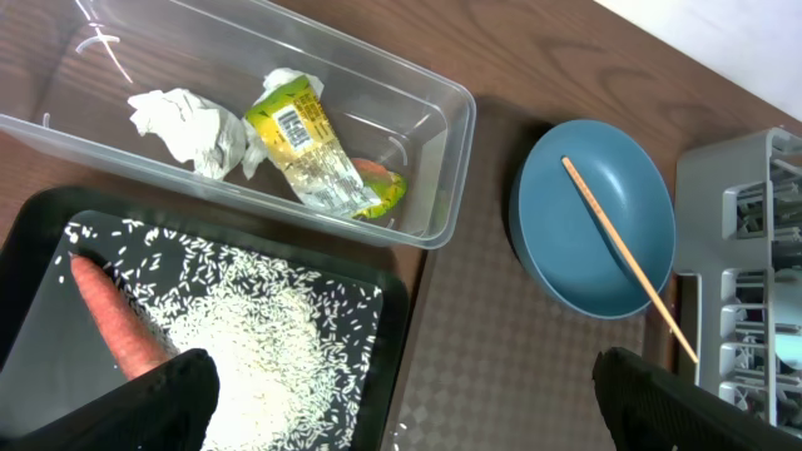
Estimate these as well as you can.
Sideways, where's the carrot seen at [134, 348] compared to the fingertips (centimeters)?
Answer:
left: 18.7 cm
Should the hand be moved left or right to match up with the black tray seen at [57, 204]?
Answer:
left
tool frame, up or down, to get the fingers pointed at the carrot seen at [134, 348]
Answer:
down
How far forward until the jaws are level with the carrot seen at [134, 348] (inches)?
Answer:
5.6 in
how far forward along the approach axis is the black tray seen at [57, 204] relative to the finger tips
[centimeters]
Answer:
19.9 cm
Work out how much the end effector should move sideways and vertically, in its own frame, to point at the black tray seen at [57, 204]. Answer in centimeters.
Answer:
left: 25.3 cm, down: 4.3 cm
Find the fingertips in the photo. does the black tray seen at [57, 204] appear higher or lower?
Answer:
higher
